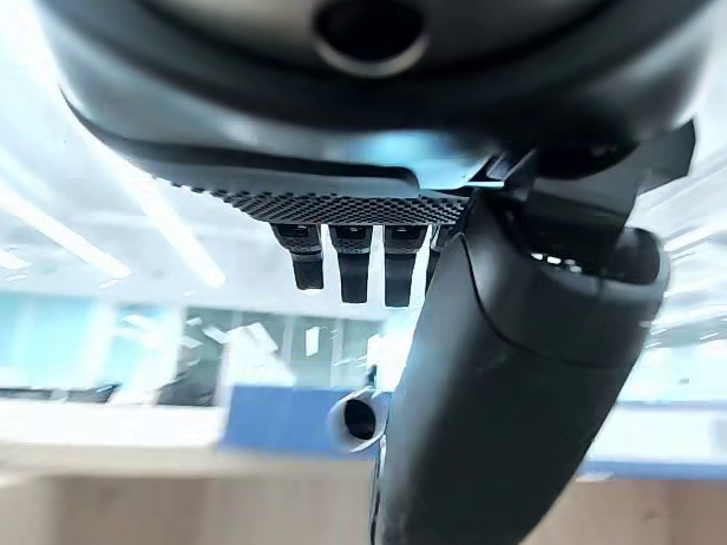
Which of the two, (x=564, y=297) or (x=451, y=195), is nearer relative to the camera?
(x=564, y=297)

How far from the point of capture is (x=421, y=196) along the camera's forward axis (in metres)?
0.079

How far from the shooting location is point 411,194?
0.228 feet

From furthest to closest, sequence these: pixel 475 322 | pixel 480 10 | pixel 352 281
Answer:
pixel 352 281
pixel 475 322
pixel 480 10

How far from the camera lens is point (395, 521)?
0.277 ft

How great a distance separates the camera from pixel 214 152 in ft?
0.207

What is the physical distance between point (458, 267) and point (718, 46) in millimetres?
47

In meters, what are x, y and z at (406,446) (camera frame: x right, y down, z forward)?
(0.010, 0.040, 0.081)

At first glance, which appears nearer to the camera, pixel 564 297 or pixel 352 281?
pixel 564 297

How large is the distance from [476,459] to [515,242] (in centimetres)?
4.4

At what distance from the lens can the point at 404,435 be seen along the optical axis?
3.24 inches

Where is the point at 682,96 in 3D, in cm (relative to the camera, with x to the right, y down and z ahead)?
(4.5, -2.5, 4.9)

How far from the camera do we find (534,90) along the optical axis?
49mm

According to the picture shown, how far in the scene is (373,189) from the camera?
0.226ft

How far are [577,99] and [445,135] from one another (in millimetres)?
18

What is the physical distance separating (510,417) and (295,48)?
0.069 m

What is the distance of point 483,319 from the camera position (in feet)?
0.209

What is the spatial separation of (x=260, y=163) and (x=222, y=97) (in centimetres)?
1.2

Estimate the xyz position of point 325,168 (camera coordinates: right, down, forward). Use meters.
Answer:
(-0.007, -0.018, 0.064)

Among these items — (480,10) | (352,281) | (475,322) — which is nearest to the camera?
(480,10)

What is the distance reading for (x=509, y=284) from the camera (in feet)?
0.198

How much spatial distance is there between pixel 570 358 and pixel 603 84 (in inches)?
1.62
